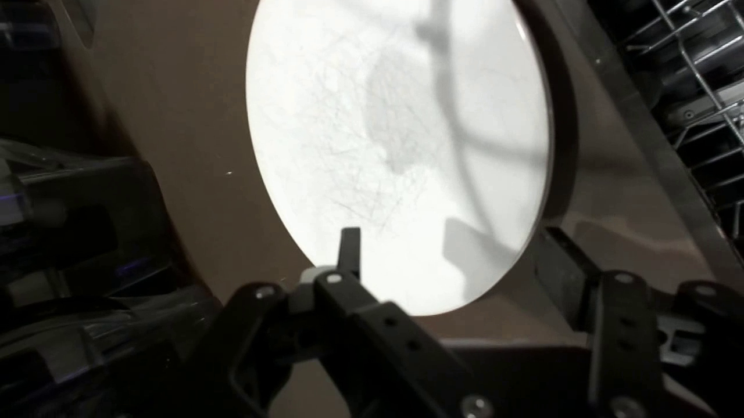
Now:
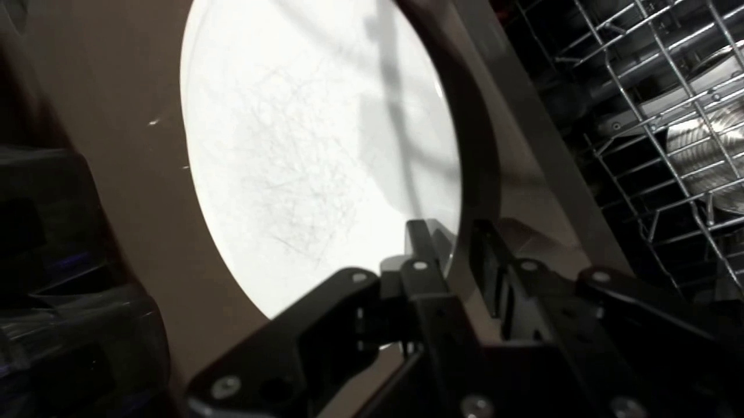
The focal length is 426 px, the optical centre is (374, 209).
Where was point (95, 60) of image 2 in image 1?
[162, 71]
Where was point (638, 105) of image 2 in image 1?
[715, 92]
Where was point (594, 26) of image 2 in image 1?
[664, 10]
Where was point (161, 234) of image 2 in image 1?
[227, 237]
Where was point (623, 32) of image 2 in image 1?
[698, 15]
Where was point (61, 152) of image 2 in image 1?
[127, 160]
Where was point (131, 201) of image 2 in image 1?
[197, 206]
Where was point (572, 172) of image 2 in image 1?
[679, 171]
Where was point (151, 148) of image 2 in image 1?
[218, 154]
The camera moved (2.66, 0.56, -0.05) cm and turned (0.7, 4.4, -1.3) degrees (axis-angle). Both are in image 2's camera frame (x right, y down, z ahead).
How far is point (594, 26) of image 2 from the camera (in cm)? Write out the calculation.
Same point in image 1: (664, 10)
Lens distortion: small
With the camera's turn undone = (664, 10) rotated by (-0.7, -4.4, 1.3) degrees = (621, 31)
Shift in x = 621 - 594 = 27 px
Pixels from centre = 621 - 374 = 247 px
Depth = (focal length * move right - pixels from centre * move ahead) / shift = (426 * 2.66 - 247 * (-0.05)) / 27 = (1133.16 - (-12.35)) / 27 = 1145.51 / 27 = 42.4 cm
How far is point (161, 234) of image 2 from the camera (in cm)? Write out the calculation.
Same point in image 1: (227, 237)
Lens distortion: small
With the camera's turn undone = (227, 237) rotated by (-0.7, -4.4, 1.3) degrees = (188, 239)
Shift in x = 188 - 161 = 27 px
Pixels from centre = 188 - 374 = -186 px
Depth = (focal length * move right - pixels from centre * move ahead) / shift = (426 * 2.66 - (-186) * (-0.05)) / 27 = (1133.16 - 9.3) / 27 = 1123.86 / 27 = 41.6 cm
